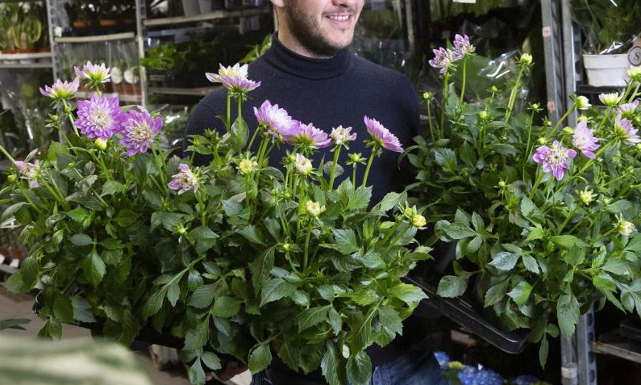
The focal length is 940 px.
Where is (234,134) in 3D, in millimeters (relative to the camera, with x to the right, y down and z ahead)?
(-124, -84, 1350)

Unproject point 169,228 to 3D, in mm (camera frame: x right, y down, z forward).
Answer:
(-202, 48, 1268)

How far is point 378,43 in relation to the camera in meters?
3.17

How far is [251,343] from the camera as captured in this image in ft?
4.35

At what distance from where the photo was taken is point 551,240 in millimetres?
1439

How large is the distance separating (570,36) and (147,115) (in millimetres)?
1480

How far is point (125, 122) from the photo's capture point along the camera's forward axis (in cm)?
133

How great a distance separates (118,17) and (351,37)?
329cm

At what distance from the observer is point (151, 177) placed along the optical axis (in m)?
1.34

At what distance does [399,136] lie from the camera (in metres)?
2.00

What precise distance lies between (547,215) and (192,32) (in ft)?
11.3

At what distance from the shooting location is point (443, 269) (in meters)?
1.62

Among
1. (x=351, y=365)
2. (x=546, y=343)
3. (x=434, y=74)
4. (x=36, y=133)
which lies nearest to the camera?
(x=351, y=365)

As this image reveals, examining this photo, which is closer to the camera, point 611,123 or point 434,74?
point 611,123

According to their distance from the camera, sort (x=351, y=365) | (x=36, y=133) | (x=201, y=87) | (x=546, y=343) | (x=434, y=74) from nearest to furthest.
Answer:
(x=351, y=365)
(x=546, y=343)
(x=434, y=74)
(x=201, y=87)
(x=36, y=133)

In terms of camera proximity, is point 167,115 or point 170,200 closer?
point 170,200

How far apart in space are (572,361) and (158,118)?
5.39 ft

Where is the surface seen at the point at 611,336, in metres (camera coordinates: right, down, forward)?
(0.78, 0.39, 2.50)

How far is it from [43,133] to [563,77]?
3.85 metres

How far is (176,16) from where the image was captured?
463cm

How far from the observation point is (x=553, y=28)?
2.48 meters

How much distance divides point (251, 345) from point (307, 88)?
2.68ft
